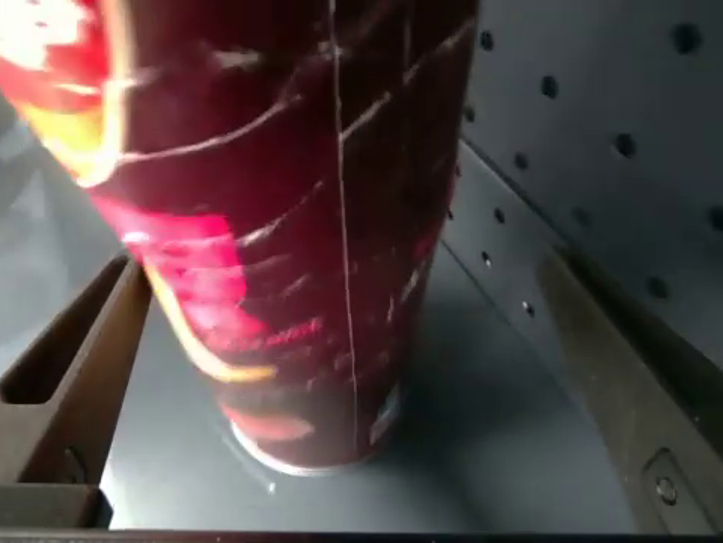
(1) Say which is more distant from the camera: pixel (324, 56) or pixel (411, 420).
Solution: pixel (411, 420)
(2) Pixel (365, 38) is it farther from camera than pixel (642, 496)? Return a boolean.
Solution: false
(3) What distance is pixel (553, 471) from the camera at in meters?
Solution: roughly 0.188 m
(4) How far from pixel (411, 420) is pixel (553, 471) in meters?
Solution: roughly 0.054 m
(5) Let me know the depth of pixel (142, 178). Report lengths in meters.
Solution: roughly 0.063 m
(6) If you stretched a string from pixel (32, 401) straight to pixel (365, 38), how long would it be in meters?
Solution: roughly 0.074 m
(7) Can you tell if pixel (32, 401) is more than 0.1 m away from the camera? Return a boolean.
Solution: false
